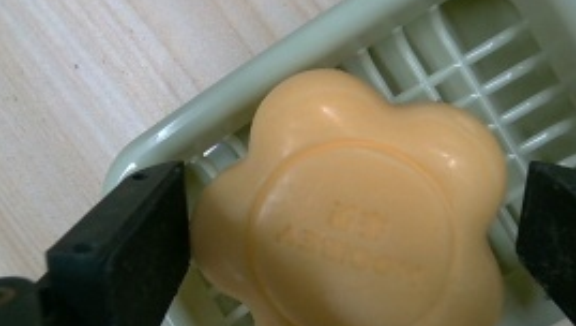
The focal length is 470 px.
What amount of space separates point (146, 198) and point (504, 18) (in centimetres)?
9.3

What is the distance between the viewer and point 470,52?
11.4 cm

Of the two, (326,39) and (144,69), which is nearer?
(326,39)

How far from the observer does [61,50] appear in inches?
5.79

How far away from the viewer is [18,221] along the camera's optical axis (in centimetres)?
15.5

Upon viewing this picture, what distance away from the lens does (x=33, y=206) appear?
0.503 feet

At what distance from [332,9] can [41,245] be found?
118 millimetres

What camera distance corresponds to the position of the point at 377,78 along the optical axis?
119 mm

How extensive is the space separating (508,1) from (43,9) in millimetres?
134

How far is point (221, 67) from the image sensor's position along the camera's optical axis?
13.9 centimetres

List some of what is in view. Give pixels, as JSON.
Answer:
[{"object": "orange flower-shaped soap bar", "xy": [358, 234]}]

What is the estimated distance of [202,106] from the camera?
0.12 metres

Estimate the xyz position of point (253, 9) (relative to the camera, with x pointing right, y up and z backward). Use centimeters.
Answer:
(-1.0, 4.5, -13.6)

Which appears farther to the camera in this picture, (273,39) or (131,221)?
(273,39)

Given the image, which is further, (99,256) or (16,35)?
(16,35)

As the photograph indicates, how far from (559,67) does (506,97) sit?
0.045ft

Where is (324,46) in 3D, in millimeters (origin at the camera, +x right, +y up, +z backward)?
(9, 29, -114)

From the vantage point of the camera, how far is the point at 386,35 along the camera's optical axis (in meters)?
0.12
